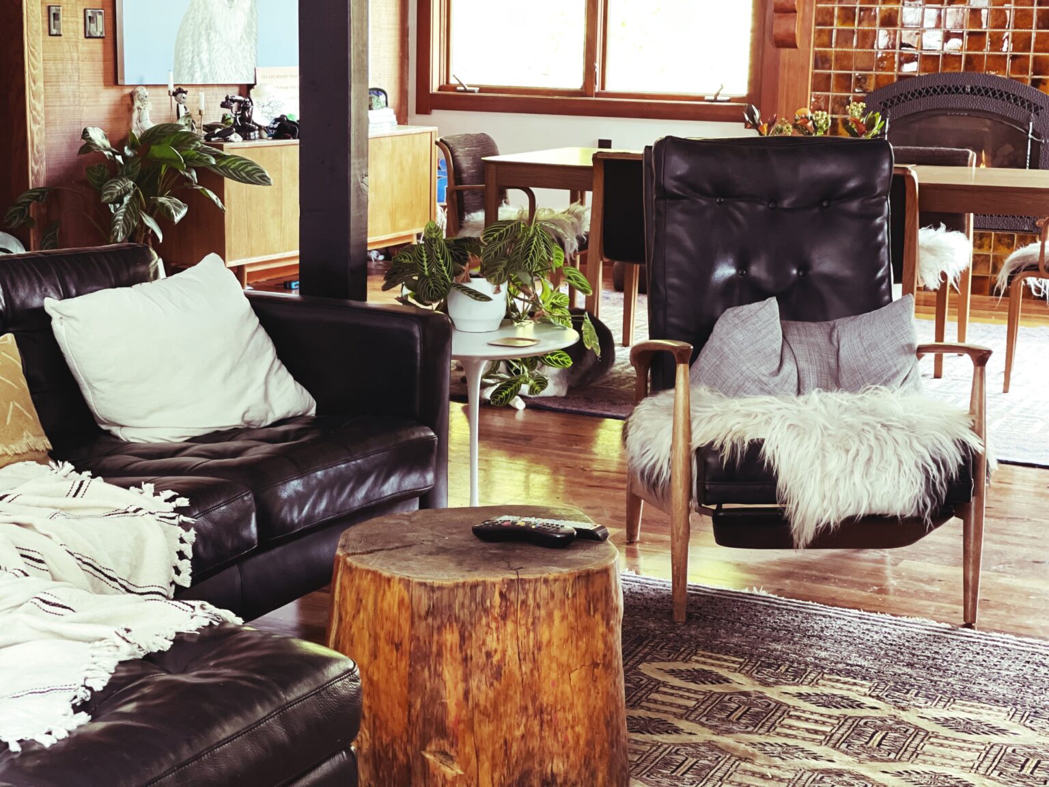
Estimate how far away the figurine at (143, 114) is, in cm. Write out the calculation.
Opposite edges: (137, 86), (143, 133)
True size ≈ 19.6 cm
Size in pixels = sqrt((143 - 137)^2 + (133 - 86)^2) = 47 px
Focal length ≈ 1940 px
Depth = focal length * true size / size in pixels = 1940 * 19.6 / 47 = 809.0 cm
